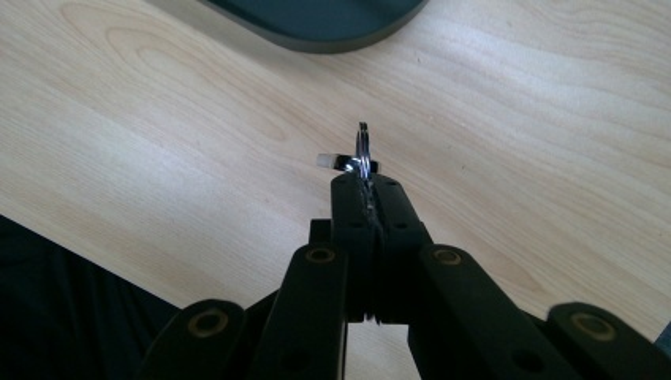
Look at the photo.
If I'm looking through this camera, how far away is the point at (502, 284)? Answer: Roughly 222 millimeters.
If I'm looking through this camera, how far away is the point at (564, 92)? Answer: Roughly 204 millimeters.
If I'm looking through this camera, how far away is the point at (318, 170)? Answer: Roughly 214 millimeters.
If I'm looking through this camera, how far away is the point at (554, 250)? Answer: Roughly 218 millimeters.
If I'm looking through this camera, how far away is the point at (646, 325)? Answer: Roughly 223 millimeters.
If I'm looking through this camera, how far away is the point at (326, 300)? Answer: Roughly 61 millimeters.
